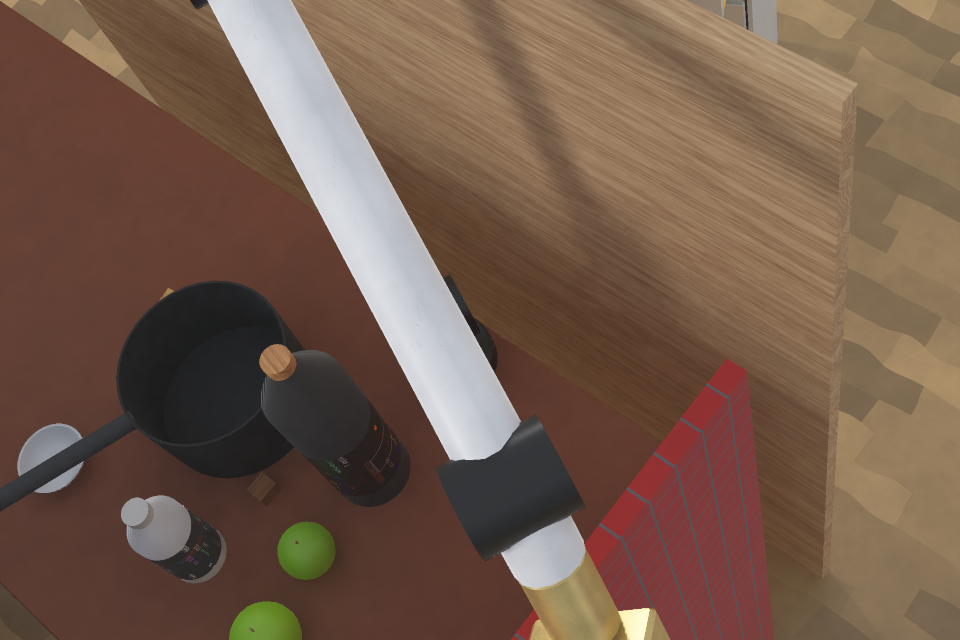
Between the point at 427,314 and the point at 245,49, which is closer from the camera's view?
the point at 427,314

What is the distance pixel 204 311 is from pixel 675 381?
0.636 meters

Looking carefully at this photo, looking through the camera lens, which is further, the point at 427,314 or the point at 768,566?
the point at 768,566

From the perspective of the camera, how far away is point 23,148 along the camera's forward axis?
1801 millimetres

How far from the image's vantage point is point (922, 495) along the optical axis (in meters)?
2.155

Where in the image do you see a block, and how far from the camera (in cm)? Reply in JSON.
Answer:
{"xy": [264, 489], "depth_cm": 148.0}

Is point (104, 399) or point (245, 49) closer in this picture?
point (245, 49)

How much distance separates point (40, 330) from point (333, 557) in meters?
0.525

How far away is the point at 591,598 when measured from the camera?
36.82 inches

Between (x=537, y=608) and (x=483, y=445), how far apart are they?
138 millimetres

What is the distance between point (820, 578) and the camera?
213.1cm

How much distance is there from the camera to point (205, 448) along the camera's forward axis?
1.422m

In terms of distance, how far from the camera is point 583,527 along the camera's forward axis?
1401 millimetres

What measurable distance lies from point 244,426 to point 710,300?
522 mm

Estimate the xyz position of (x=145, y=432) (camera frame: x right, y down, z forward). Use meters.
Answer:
(-0.363, 0.122, 1.434)

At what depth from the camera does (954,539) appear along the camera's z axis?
2.115m

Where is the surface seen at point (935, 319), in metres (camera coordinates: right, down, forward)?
(0.786, -0.001, 2.278)

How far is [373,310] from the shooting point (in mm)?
934
